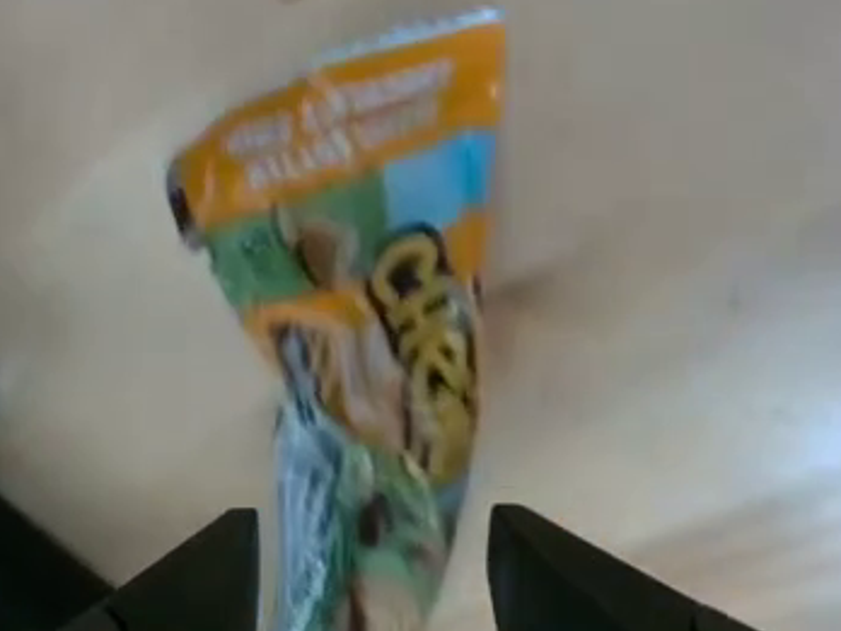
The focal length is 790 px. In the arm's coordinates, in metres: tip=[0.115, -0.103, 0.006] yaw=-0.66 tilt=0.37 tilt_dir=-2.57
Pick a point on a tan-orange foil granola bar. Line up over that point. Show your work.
Tan-orange foil granola bar: at (363, 378)
Going straight down, the gripper lands at: (387, 466)
Gap right in the picture ~ -0.004 m
Gap up in the picture ~ 0.016 m
Picture right, in the arm's axes = (cos(yaw), sin(yaw)) = (cos(-0.66), sin(-0.66)) = (0.790, -0.613)
Picture up, in the arm's axes = (-sin(yaw), cos(yaw)) = (0.613, 0.790)
Move = gap right * picture right + gap up * picture up = -0.004 * (0.790, -0.613) + 0.016 * (0.613, 0.790) = (0.007, 0.015) m
New position = tip + move = (0.115, -0.103) + (0.007, 0.015) = (0.122, -0.088) m
Distance to move = sqrt(0.007**2 + 0.015**2) = 0.017 m
Lined up before the move (within 0.02 m)? 0.017 < 0.02, so yes
